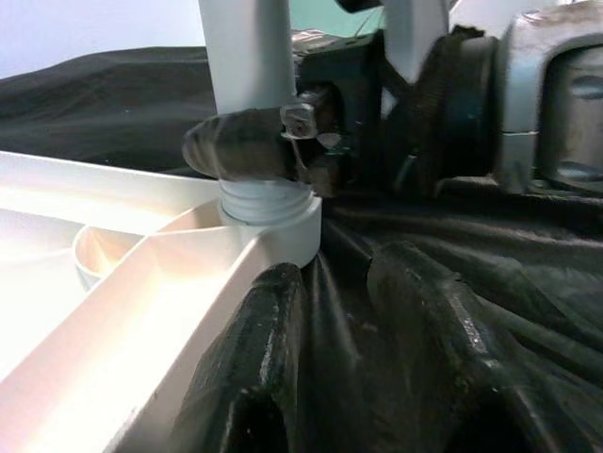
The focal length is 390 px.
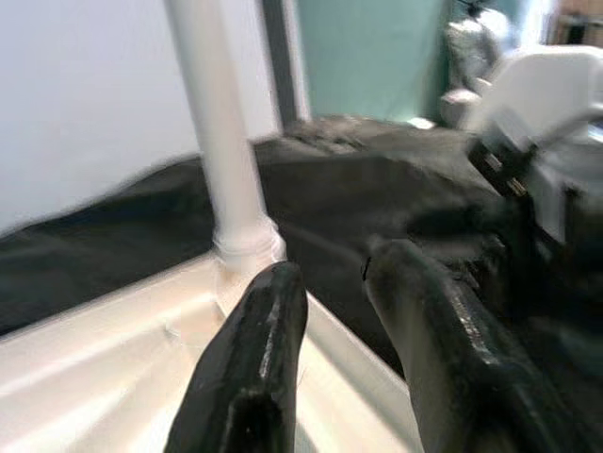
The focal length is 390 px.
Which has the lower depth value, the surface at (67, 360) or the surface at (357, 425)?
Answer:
The surface at (357, 425).
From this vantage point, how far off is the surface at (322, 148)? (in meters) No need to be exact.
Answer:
Roughly 0.52 m.
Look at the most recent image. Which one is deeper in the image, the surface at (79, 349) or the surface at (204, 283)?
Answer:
The surface at (204, 283).
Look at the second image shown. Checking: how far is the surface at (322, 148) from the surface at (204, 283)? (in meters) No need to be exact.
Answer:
Roughly 0.30 m.
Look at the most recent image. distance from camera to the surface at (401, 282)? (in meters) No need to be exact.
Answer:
Roughly 0.08 m.
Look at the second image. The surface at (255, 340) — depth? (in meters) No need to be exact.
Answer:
Roughly 0.06 m.
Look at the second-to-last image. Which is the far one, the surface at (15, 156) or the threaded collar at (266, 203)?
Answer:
The surface at (15, 156).
